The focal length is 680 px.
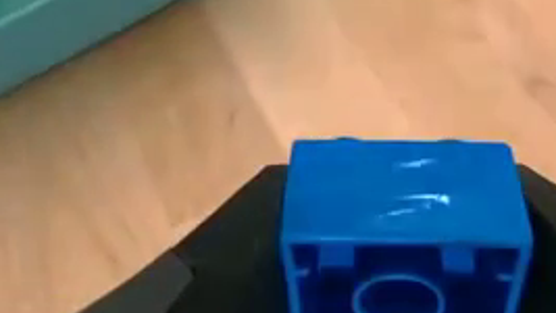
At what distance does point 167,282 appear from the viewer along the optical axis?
7.0 centimetres

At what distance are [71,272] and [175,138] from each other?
0.191ft

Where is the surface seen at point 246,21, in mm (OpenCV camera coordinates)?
(-13, -56, 277)

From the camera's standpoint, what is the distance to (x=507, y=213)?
0.09 metres

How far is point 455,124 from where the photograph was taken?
0.821ft

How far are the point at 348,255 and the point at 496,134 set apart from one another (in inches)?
6.98

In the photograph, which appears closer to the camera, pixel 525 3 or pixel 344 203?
pixel 344 203

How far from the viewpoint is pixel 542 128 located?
246 millimetres

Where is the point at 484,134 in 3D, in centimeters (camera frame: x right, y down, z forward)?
(7.7, -0.8, 24.8)

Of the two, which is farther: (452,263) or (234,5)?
(234,5)

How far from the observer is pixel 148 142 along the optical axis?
25.8cm

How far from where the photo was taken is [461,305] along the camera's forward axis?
0.299 feet

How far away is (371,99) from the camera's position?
0.26 metres

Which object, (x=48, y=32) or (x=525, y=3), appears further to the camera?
(x=525, y=3)

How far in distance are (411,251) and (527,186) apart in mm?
22

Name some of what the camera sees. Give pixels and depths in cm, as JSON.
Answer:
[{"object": "blue block", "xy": [402, 261], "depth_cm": 8.6}]

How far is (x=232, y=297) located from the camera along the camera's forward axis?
67 millimetres

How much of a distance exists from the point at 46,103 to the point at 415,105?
143mm
